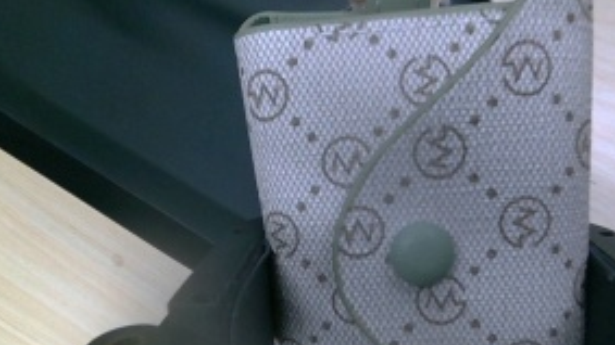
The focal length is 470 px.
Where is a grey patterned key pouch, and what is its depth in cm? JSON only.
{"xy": [418, 105], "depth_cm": 7.0}
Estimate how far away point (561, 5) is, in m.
0.066
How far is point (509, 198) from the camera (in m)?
0.072
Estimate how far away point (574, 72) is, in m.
0.070
